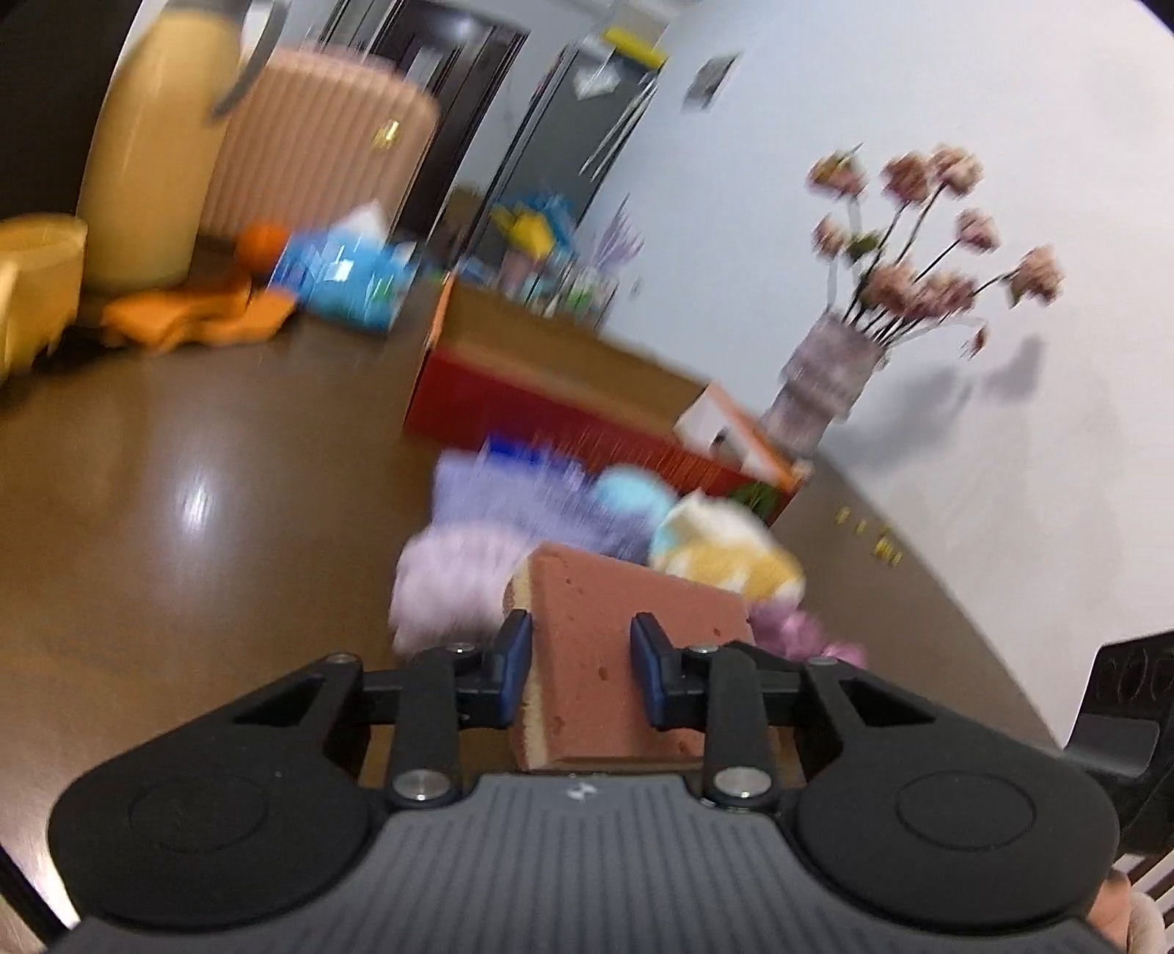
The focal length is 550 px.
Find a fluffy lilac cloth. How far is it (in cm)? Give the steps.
Position in the image: (536, 501)
Edges: (434, 485), (646, 524)
Apparent size = √((646 - 434)² + (524 - 485)²) = 216 px
True size ≈ 12.4 cm
Depth = focal length · true size / apparent size = 550 · 12.4 / 216 = 31.6 cm
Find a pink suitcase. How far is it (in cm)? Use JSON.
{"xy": [328, 133], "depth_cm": 44.7}
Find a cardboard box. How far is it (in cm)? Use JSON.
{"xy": [572, 409], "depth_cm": 37.5}
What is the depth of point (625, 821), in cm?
5.3
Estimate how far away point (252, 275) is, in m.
0.45
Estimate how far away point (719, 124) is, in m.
1.76
